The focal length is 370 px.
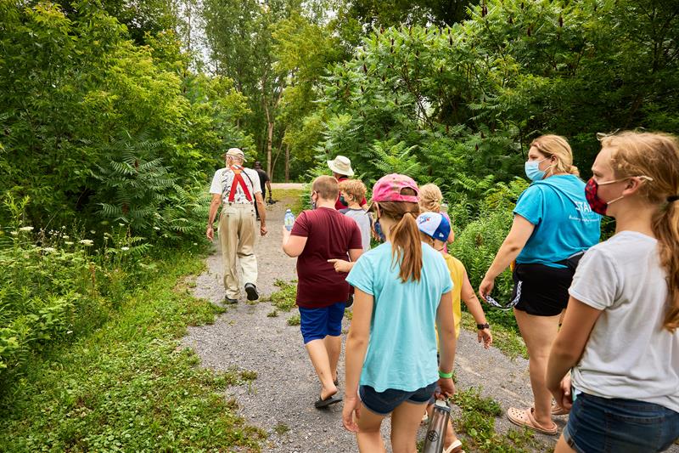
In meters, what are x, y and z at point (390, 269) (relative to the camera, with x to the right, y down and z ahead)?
(0.27, 0.23, 1.96)

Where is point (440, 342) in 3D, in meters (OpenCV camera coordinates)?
(0.60, 0.69, 2.21)

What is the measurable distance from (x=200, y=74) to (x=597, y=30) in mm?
14576

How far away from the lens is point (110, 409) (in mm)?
3365

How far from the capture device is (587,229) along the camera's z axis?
2807mm

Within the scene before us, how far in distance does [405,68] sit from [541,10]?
3797mm

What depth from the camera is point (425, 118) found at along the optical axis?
12.4 meters

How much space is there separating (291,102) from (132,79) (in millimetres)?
12572

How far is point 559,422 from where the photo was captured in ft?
11.1

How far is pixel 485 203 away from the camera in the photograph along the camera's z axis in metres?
8.75

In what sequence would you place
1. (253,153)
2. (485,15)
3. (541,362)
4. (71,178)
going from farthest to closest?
(253,153)
(485,15)
(71,178)
(541,362)

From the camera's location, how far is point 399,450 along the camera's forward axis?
2148 millimetres

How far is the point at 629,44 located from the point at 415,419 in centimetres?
777

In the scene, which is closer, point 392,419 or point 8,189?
point 392,419

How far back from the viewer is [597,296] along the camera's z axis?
4.68ft

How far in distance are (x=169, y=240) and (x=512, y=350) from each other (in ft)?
26.1

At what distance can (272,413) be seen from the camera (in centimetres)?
348

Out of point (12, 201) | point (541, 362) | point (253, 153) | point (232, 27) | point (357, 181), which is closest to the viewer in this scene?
point (541, 362)

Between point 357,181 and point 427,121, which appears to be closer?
point 357,181

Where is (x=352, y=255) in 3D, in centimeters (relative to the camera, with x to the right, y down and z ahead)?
(13, 28, 358)

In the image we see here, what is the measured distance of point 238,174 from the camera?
5.68 meters

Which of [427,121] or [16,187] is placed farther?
[427,121]

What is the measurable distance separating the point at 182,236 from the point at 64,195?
2.68m
